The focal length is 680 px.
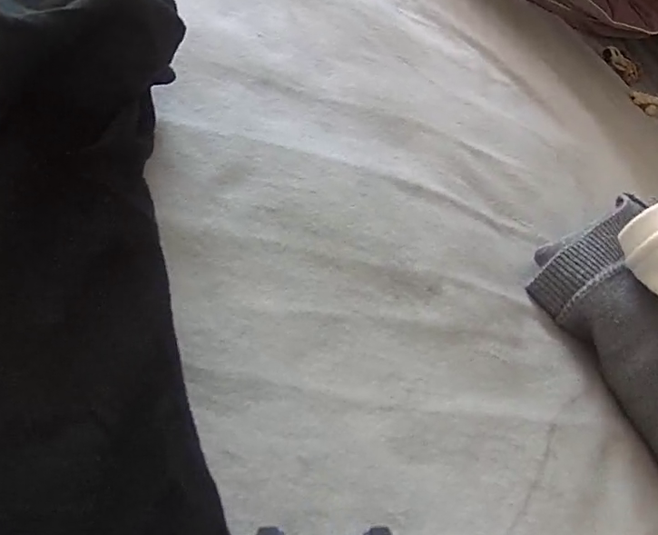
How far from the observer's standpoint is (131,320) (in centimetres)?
19.5

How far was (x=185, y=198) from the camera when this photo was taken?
0.251m

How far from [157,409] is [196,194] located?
0.330 feet

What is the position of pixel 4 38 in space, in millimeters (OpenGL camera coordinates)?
(-108, 82, -204)

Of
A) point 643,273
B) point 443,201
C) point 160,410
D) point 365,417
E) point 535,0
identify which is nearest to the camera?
point 160,410

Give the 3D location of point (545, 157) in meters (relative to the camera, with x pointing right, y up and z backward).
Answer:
(0.145, 0.078, -0.441)

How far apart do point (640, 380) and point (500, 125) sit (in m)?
0.206

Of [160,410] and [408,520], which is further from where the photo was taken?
[408,520]

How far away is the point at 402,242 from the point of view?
29.7cm

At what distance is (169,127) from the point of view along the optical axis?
0.273m

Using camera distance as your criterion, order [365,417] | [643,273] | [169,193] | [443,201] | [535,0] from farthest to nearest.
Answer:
[535,0]
[443,201]
[643,273]
[169,193]
[365,417]

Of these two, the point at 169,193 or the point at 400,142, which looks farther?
the point at 400,142

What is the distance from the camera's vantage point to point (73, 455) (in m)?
0.159

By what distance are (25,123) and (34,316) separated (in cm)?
7.1

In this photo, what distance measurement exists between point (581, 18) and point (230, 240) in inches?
28.77

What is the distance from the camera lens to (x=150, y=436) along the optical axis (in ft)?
0.568

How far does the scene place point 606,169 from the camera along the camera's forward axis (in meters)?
0.490

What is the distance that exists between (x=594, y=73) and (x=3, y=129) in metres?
0.649

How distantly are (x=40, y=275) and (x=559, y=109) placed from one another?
1.491 ft

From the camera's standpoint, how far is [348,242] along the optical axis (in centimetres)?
27.9

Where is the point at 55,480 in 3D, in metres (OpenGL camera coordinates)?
(-0.068, -0.051, -0.152)

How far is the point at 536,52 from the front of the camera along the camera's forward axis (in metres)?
0.611

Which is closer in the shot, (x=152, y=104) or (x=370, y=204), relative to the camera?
(x=152, y=104)
